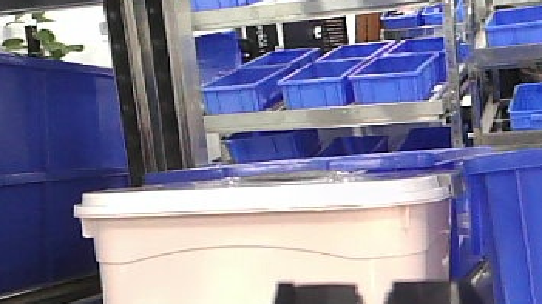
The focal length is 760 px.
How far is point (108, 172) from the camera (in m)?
1.169
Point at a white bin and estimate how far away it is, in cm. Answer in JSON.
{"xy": [260, 261], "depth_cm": 59.3}
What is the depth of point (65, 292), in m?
0.949
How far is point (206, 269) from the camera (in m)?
0.606
